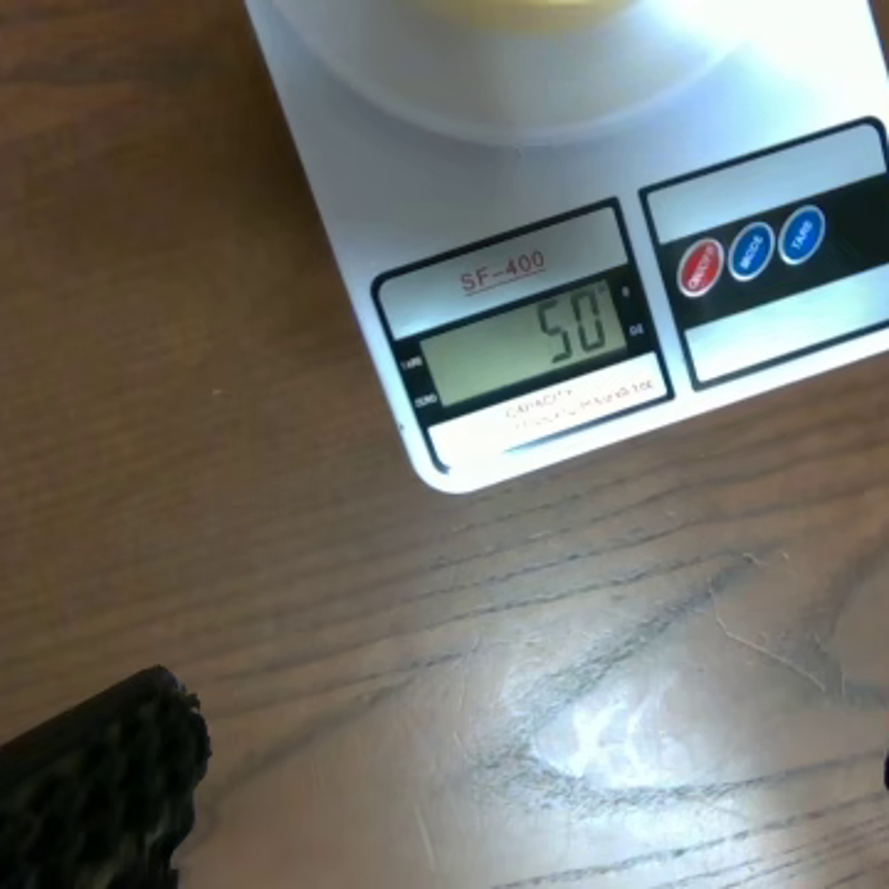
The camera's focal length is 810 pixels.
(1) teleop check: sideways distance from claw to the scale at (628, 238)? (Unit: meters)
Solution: Should be 0.020 m to the right.
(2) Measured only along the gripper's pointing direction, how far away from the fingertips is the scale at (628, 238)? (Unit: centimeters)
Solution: The scale at (628, 238) is 14.0 cm ahead.
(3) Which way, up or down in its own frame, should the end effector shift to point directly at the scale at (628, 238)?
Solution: Shift up.
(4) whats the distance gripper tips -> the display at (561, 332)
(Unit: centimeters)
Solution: Around 13.2 cm to the display at (561, 332).
